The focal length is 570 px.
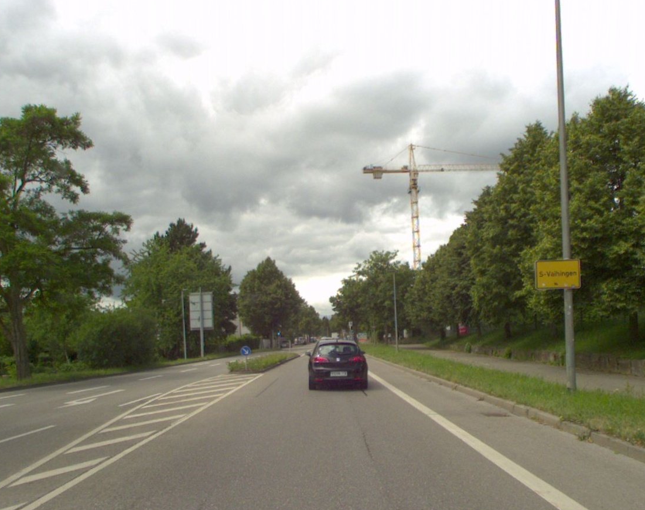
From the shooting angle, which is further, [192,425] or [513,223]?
[513,223]

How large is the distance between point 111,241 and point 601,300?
21755mm

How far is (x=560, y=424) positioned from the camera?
861cm

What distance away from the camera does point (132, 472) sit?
6.06 meters

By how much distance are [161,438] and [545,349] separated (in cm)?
2685

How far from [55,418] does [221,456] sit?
580 centimetres

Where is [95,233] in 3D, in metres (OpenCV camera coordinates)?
(-10.82, -0.91, 27.06)

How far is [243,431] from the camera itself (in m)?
8.83

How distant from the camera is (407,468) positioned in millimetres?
6077

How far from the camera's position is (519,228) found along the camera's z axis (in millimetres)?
32596

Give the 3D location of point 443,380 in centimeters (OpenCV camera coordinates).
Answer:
(369, 382, 1716)

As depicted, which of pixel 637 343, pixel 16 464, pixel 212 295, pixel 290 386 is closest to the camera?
pixel 16 464

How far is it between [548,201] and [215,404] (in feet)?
62.0

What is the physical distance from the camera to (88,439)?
8338mm

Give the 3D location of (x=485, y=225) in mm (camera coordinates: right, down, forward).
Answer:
(9894, -1621, 35500)

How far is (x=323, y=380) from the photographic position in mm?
15149

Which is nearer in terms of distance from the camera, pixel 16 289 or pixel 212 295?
pixel 16 289

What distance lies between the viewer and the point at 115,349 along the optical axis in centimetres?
3152

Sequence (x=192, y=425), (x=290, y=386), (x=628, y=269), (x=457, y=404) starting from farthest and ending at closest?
(x=628, y=269), (x=290, y=386), (x=457, y=404), (x=192, y=425)

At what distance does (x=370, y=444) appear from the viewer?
763 centimetres

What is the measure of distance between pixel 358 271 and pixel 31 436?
57730 millimetres

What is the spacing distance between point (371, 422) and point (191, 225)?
6031 cm

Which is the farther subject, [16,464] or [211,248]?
[211,248]
